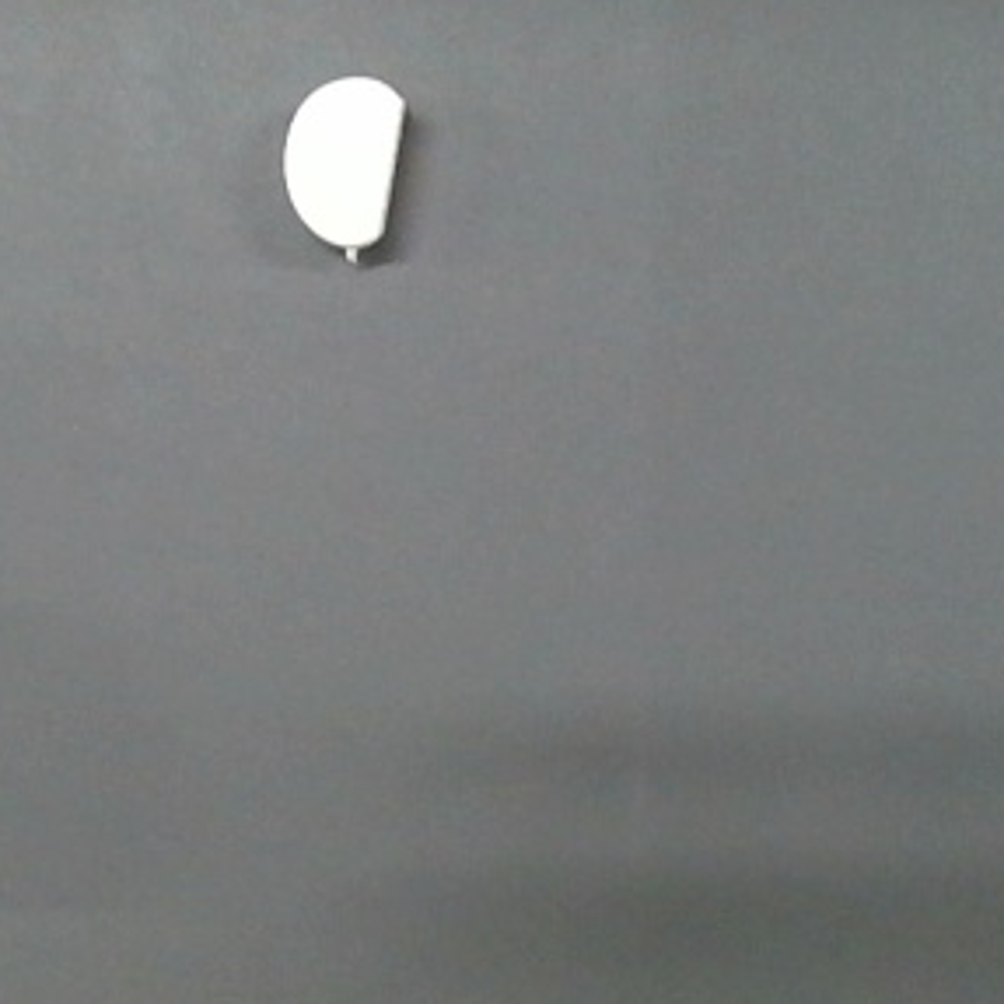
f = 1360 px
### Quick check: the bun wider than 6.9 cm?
no

